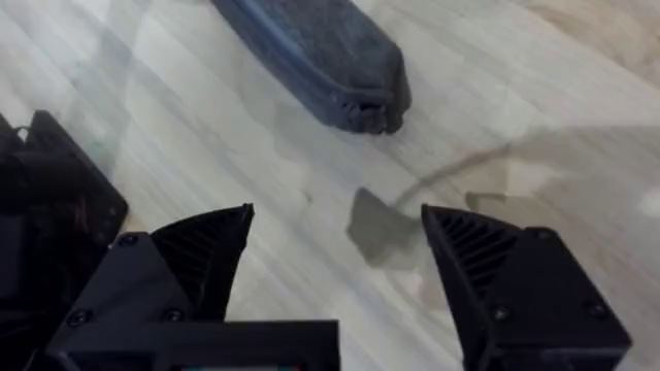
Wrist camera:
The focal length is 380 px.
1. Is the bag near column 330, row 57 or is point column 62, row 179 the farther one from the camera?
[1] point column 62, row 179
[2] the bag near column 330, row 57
1
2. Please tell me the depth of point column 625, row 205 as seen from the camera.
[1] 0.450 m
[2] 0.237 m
2
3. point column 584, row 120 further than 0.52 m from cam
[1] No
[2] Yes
1
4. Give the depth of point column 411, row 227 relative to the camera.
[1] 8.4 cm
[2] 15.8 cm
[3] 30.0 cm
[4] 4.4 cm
3
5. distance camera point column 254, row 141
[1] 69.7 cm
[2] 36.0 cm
2
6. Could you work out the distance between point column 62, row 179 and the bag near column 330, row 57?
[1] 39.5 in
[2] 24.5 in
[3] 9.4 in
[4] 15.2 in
4
